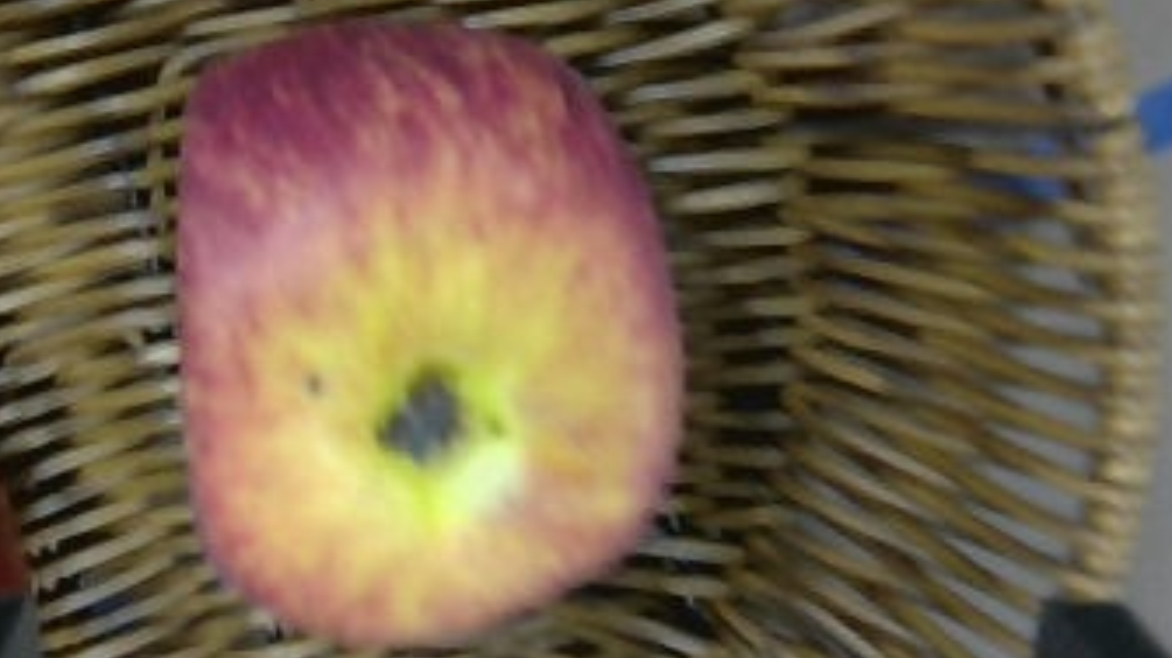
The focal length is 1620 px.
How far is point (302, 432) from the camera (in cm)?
16.7
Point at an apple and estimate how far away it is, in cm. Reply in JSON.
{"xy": [432, 337], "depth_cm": 16.6}
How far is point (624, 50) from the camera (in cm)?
22.7
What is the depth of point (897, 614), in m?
0.229
